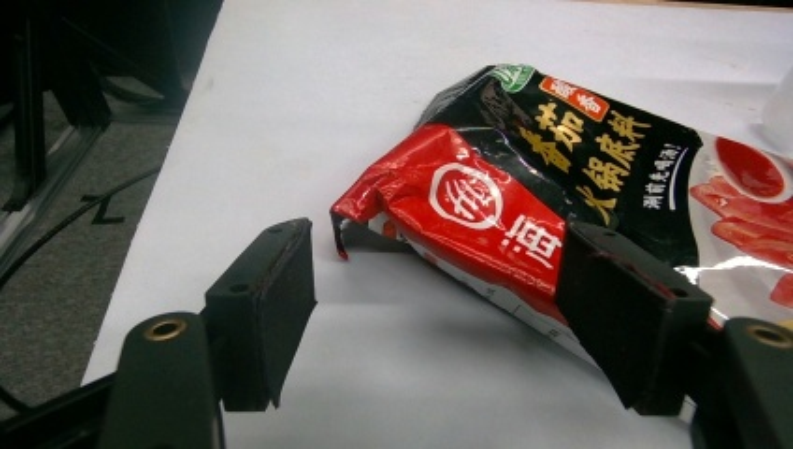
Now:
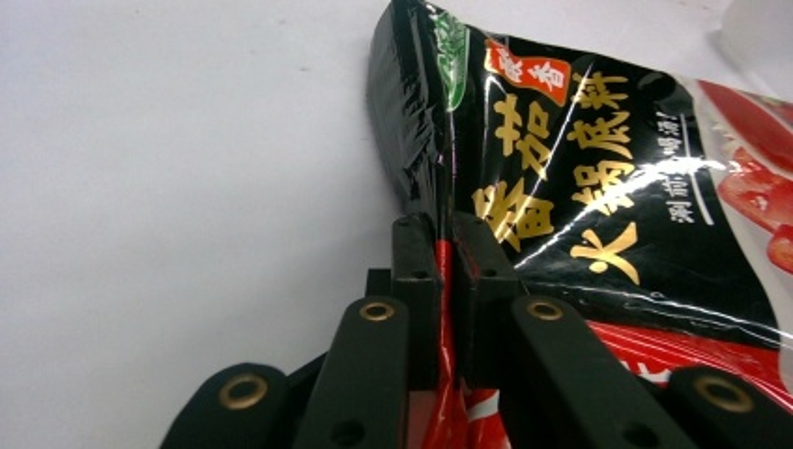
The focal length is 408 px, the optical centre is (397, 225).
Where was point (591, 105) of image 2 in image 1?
[618, 132]
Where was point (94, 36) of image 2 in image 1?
[296, 71]
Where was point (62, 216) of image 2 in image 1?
[258, 144]
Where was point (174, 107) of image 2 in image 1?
[332, 107]
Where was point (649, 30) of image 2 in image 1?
[693, 116]
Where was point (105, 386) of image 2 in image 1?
[260, 223]
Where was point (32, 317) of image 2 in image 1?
[231, 184]
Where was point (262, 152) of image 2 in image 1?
[380, 136]
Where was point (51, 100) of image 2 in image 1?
[266, 94]
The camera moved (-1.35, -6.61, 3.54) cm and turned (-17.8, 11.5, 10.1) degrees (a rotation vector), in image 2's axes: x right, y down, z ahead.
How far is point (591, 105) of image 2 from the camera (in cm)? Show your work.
Same point in image 1: (618, 132)
Lens distortion: small
With the camera's turn undone = (618, 132) rotated by (17.8, -11.5, -10.1) degrees = (512, -36)
Parallax in y = -36 - 105 = -141 px
Pixels from centre = -36 - 225 = -261 px
Depth = (focal length * move down - pixels from centre * move ahead) / parallax = (408 * (-6.61) - (-261) * 3.54) / (-141) = (-2696.88 - (-923.94)) / (-141) = -1772.94 / (-141) = 12.6 cm
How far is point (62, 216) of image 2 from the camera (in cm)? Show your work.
Same point in image 1: (258, 144)
Lens distortion: small
With the camera's turn undone = (258, 144) rotated by (17.8, -11.5, -10.1) degrees = (106, 23)
Parallax in y = 23 - 216 = -193 px
Pixels from centre = 23 - 225 = -202 px
Depth = (focal length * move down - pixels from centre * move ahead) / parallax = (408 * (-6.61) - (-202) * 3.54) / (-193) = (-2696.88 - (-715.08)) / (-193) = -1981.8 / (-193) = 10.3 cm
